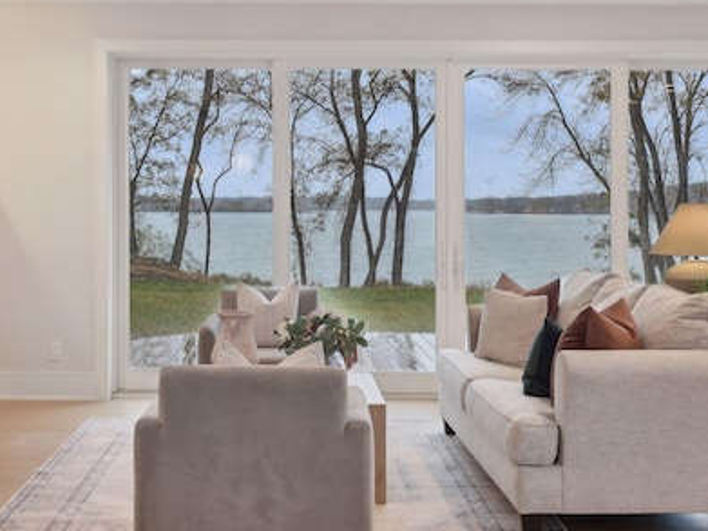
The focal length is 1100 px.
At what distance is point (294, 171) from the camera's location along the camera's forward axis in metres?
7.40

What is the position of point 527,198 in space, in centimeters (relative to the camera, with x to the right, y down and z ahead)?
(117, -45, 742)

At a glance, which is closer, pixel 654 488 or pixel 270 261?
pixel 654 488

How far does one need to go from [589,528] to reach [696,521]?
0.48 metres

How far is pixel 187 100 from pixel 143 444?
426 centimetres

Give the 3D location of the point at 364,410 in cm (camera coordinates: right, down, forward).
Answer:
(4, 49, 374)

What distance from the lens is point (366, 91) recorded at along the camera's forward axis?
24.3 feet

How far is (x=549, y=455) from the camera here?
4.21m

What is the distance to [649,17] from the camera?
7.22 metres

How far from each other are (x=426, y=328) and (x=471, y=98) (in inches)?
62.3

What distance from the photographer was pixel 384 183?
24.4 feet

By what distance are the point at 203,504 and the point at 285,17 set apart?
4.33 m

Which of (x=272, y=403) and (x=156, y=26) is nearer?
(x=272, y=403)

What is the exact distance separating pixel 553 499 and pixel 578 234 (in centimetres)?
348

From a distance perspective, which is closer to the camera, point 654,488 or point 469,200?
point 654,488

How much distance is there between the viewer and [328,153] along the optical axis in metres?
7.42

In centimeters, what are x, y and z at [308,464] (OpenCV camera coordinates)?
(-15, 64, 356)

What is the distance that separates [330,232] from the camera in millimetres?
7430

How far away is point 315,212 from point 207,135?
910 mm

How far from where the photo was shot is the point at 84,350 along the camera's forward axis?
7250 millimetres

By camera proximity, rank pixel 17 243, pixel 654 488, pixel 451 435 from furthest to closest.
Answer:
1. pixel 17 243
2. pixel 451 435
3. pixel 654 488

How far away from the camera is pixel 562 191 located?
7429 millimetres

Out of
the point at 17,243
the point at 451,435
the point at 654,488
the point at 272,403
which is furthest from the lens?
the point at 17,243
